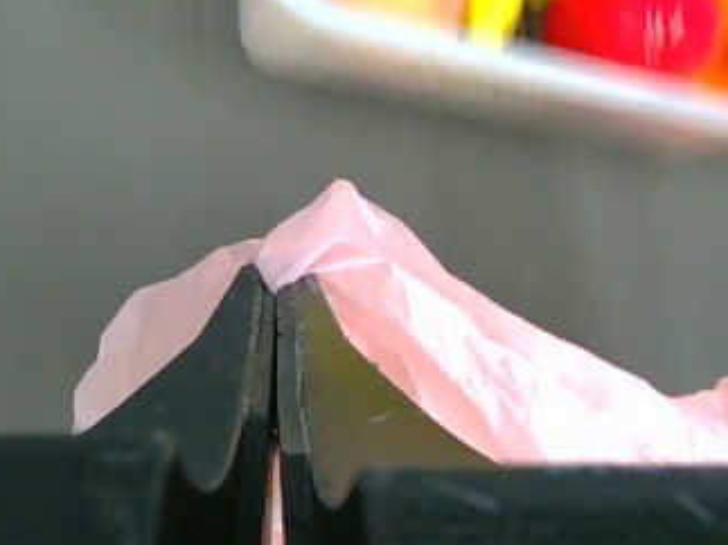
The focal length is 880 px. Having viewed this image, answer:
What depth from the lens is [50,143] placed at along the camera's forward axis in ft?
1.16

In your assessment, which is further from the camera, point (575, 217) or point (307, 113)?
point (575, 217)

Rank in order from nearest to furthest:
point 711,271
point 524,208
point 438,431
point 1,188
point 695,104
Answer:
point 438,431 → point 1,188 → point 695,104 → point 524,208 → point 711,271

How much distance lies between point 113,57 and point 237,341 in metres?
0.30

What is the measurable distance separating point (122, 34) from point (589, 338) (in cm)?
27.8

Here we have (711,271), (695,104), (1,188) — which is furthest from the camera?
(711,271)

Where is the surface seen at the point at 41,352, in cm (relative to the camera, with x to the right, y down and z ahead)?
(-12.4, 3.1, 33.2)

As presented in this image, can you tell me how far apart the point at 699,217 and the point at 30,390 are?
392mm

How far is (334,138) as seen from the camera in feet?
1.39

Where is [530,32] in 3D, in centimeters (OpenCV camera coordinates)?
(8.2, -11.9, 43.7)

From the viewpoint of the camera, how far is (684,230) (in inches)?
20.77

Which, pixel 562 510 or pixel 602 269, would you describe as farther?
pixel 602 269

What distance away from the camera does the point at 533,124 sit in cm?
47.5

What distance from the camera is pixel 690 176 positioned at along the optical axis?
1.781 feet

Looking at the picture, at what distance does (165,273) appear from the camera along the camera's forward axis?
365 mm

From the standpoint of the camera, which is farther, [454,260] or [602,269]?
[602,269]

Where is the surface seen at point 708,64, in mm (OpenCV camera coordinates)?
(162, -99, 425)

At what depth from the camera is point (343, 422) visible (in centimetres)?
8.9

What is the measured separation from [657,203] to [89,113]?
327mm

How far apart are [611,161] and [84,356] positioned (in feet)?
1.04

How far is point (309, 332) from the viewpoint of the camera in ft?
0.39

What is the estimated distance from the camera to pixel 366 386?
0.10 meters

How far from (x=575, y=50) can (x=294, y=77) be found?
0.434ft
